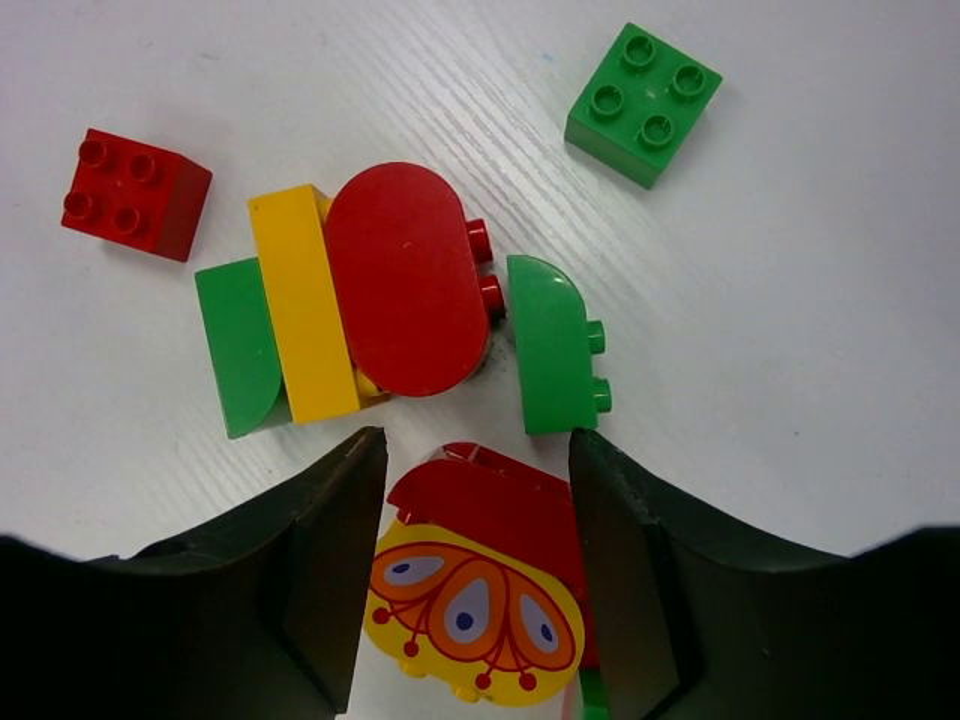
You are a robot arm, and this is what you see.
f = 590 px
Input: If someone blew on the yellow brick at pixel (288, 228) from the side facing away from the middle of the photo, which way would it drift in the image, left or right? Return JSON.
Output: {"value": "right"}
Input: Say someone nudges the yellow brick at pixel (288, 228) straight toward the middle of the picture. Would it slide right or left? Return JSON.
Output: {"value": "right"}
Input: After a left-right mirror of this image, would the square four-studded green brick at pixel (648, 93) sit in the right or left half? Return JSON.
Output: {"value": "left"}
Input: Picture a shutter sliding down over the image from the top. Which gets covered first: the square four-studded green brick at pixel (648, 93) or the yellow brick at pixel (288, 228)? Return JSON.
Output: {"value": "the square four-studded green brick"}
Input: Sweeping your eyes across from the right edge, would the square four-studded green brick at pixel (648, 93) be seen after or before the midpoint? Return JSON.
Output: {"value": "before"}
